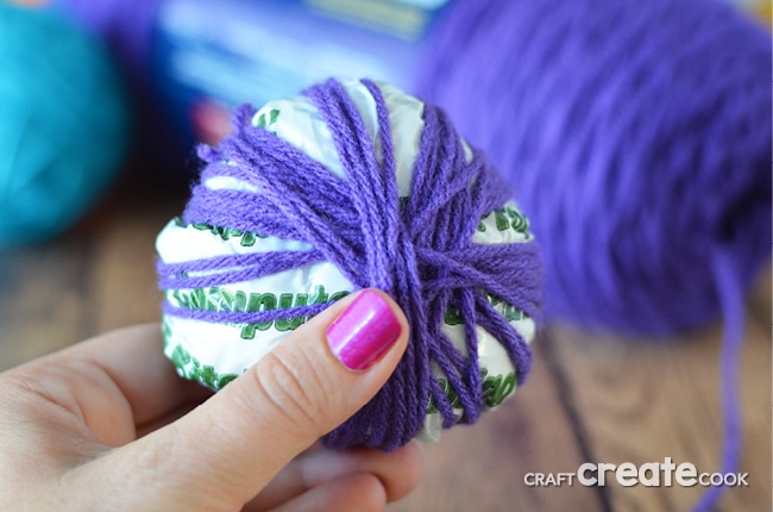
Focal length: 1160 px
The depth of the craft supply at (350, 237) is 22.6 centimetres.
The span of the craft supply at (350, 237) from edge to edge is 7.3 centimetres.
